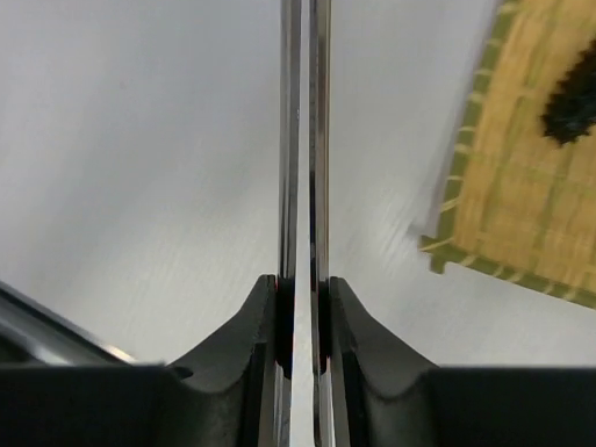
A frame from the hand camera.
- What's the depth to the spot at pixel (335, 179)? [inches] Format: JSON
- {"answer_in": 10.7}
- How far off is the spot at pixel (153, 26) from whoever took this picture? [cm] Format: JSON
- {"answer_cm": 27.7}
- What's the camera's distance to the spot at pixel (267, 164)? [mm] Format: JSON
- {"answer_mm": 276}
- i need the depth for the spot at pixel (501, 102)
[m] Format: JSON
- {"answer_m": 0.251}
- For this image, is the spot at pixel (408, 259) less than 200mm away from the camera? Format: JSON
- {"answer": false}
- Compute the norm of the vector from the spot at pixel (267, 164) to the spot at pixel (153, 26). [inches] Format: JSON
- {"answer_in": 4.3}
